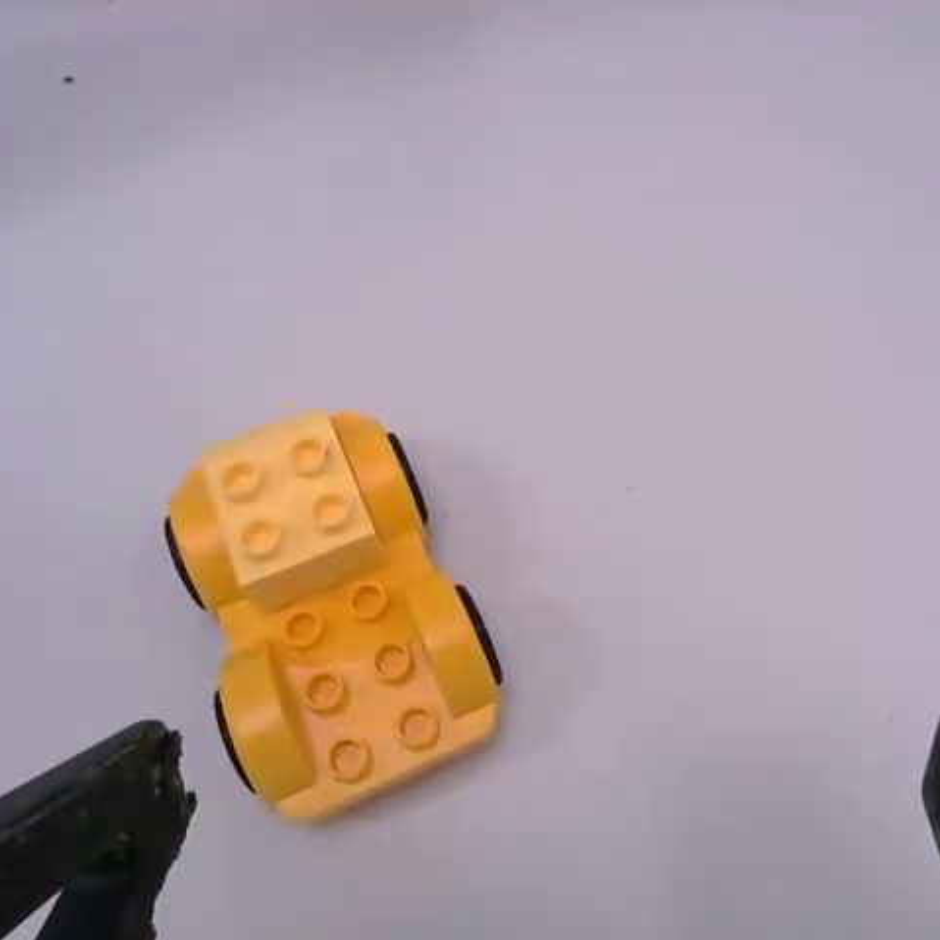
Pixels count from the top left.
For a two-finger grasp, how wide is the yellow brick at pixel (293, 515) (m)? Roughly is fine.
0.03 m.

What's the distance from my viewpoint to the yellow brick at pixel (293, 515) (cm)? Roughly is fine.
17 cm.

